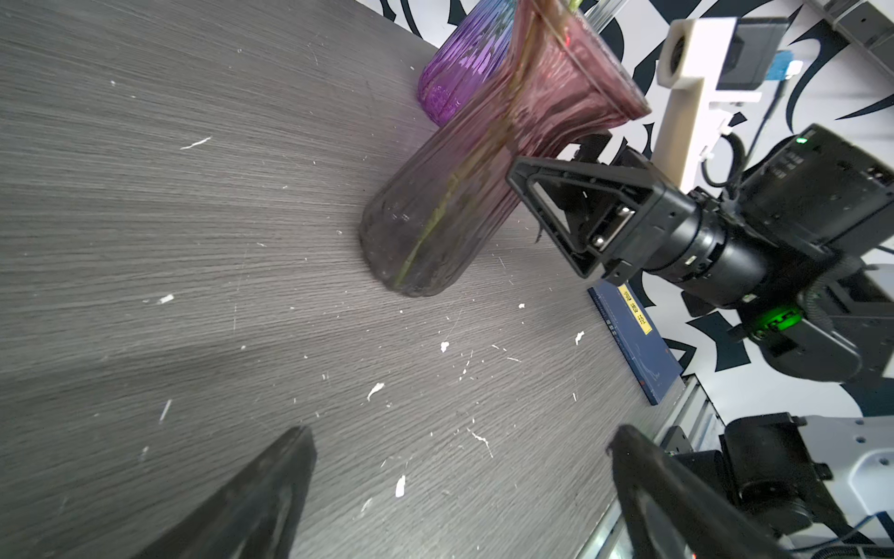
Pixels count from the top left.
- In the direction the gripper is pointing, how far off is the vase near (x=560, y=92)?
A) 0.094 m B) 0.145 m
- B
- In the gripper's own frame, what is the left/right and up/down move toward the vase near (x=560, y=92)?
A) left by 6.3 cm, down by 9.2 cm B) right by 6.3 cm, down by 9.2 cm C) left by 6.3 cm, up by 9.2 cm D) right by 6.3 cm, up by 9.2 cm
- D
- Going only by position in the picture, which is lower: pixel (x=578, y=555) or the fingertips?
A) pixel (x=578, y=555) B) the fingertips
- A
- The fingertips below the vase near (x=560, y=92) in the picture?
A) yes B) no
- A
